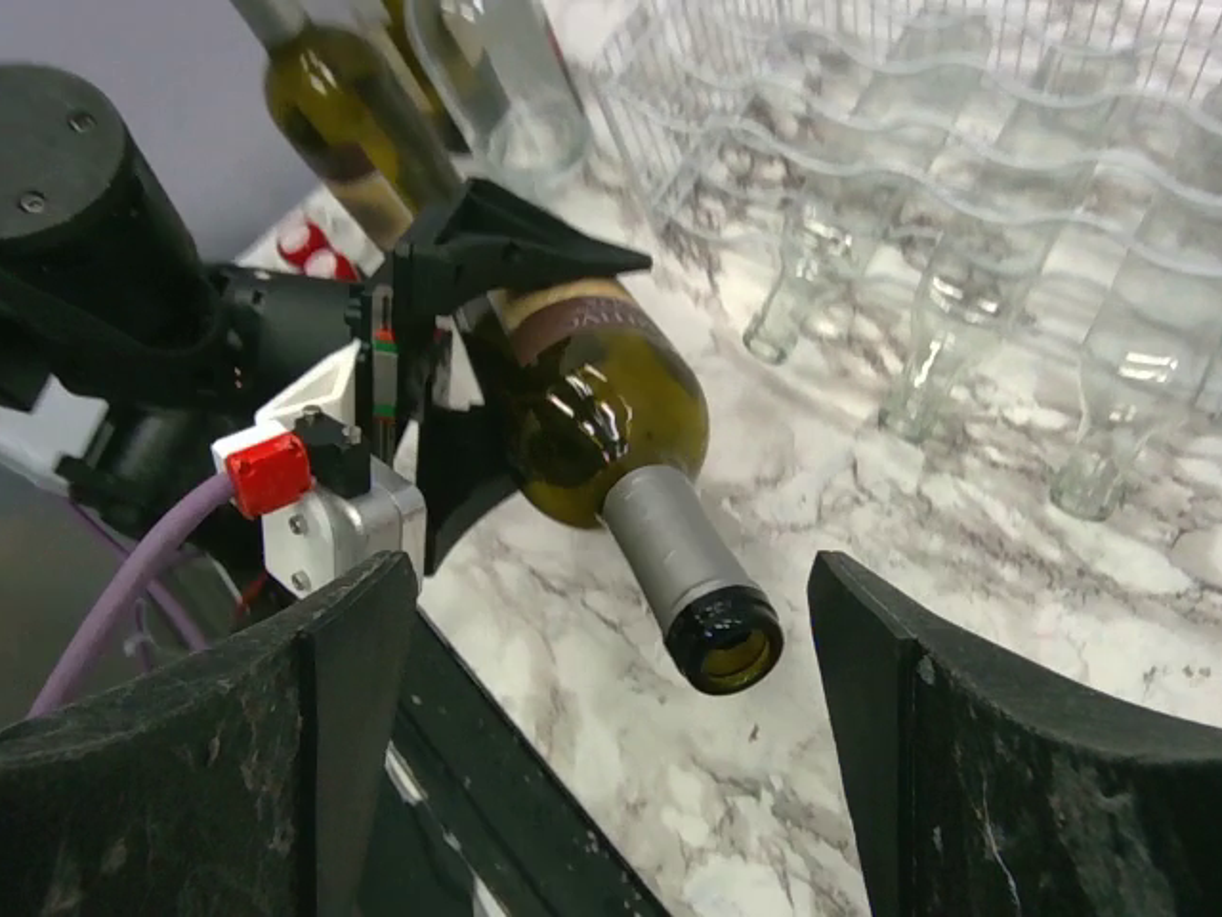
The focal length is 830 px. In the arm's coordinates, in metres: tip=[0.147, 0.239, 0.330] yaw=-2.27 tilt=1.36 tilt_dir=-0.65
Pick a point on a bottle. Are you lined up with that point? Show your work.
Bottle: pixel (344, 109)
Where the gripper would land, going straight down: (691, 657)
Error right in the picture ≈ -0.198 m
Error up in the picture ≈ 0.335 m
Picture right, in the arm's axes = (cos(yaw), sin(yaw)) = (cos(-2.27), sin(-2.27)) = (-0.644, -0.765)
Picture up, in the arm's axes = (-sin(yaw), cos(yaw)) = (0.765, -0.644)
Move = error right × picture right + error up × picture up = -0.198 × (-0.644, -0.765) + 0.335 × (0.765, -0.644) = (0.384, -0.064) m
Goal = tip + move = (0.147, 0.239) + (0.384, -0.064) = (0.531, 0.175) m
Distance to move = √(0.384² + (-0.064)²) = 0.389 m
Lined up (within 0.02 m)? 0.389 ≥ 0.02, so no
